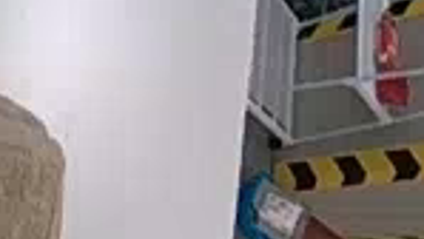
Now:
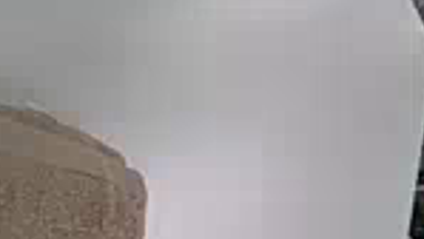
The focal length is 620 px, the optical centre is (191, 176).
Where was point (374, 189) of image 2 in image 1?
out of view
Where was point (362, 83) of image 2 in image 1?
out of view
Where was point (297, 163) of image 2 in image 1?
out of view
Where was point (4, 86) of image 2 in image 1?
out of view
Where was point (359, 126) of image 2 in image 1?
out of view
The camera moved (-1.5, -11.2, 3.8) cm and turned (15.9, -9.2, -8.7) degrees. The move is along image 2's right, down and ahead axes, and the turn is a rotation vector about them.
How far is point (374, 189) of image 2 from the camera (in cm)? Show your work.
Same point in image 1: out of view, so can't triangulate
Depth ≈ 60.0 cm
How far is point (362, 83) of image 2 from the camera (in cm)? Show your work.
Same point in image 1: out of view, so can't triangulate
Depth ≈ 62.1 cm
